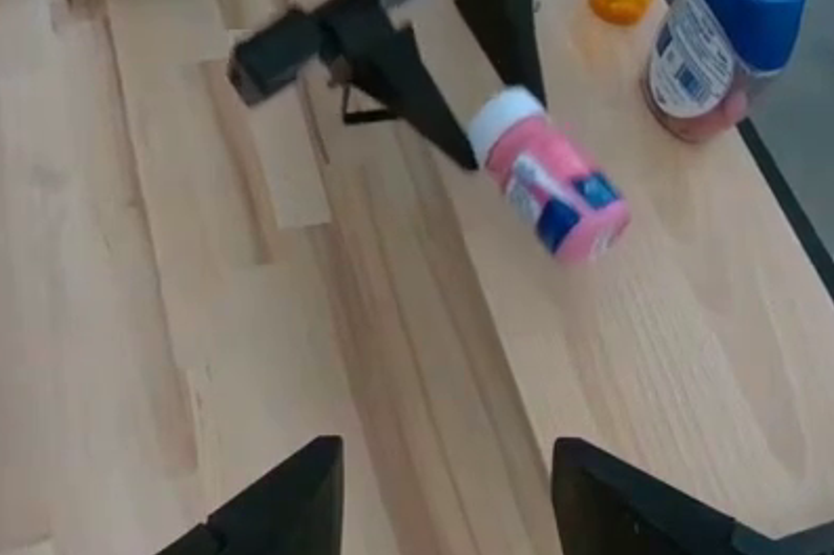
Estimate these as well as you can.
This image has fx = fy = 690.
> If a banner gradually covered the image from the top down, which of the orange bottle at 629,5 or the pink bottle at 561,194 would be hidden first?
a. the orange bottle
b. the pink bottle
a
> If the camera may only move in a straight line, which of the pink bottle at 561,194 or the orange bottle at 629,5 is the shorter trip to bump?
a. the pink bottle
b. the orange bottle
a
